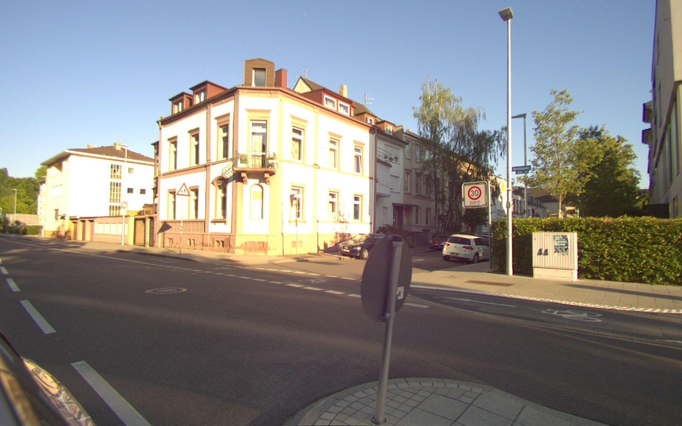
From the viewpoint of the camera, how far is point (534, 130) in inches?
535

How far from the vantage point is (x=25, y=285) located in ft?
29.4

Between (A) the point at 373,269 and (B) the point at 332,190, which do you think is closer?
(A) the point at 373,269

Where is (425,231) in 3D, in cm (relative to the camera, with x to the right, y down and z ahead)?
(959, 202, 3812)

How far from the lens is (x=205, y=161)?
2295cm

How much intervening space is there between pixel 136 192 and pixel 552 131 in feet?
167

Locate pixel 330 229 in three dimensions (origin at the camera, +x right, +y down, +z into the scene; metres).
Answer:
(-0.37, 1.20, 24.11)

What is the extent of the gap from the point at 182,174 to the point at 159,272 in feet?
47.4

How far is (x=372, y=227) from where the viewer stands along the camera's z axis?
27685 millimetres

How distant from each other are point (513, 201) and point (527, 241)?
1368mm

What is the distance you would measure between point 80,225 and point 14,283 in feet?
125

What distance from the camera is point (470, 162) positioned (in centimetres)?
3815

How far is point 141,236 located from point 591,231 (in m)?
31.1

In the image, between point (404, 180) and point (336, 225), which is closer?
point (336, 225)

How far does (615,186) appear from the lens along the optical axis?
779 inches

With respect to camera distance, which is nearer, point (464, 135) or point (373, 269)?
point (373, 269)

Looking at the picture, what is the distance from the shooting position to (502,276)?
11.9 m

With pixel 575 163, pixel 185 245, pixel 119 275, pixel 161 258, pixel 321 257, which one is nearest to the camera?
pixel 119 275

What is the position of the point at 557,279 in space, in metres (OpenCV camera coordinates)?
(6.70, 1.98, 10.69)

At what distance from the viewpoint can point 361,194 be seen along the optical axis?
1058 inches

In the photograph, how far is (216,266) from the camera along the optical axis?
1519 cm

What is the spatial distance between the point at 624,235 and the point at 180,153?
2493 cm

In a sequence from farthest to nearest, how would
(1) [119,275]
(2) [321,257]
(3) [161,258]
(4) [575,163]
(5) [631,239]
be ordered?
(2) [321,257]
(3) [161,258]
(4) [575,163]
(1) [119,275]
(5) [631,239]
